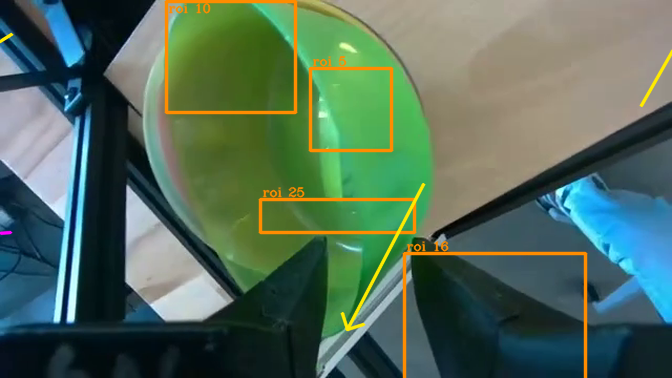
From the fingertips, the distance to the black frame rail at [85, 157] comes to 17 cm.
